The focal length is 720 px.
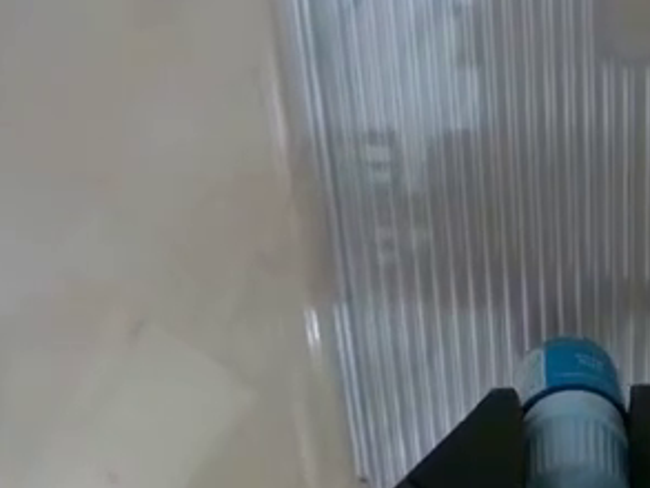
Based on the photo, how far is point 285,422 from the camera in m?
0.155

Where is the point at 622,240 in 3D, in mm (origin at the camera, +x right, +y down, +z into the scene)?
(55, -1, 127)

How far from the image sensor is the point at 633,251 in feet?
0.416

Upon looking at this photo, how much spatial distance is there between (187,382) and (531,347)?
72 millimetres

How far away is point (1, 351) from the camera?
0.168m

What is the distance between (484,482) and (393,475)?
8.6cm

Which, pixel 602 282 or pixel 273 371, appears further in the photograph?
pixel 273 371

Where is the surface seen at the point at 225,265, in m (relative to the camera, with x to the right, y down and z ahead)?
(-0.019, 0.004, 0.149)

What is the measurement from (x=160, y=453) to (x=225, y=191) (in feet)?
0.202

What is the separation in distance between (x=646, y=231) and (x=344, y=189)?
5.7cm

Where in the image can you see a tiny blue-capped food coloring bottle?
[571, 453]

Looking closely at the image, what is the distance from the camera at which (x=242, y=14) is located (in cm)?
13.6

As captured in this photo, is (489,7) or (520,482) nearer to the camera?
(520,482)

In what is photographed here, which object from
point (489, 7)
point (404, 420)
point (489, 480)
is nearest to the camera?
point (489, 480)

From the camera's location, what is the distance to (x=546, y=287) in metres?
0.133

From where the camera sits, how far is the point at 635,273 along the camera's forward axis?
0.419ft

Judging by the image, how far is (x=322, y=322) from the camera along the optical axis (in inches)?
5.79

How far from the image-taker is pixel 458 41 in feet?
0.415
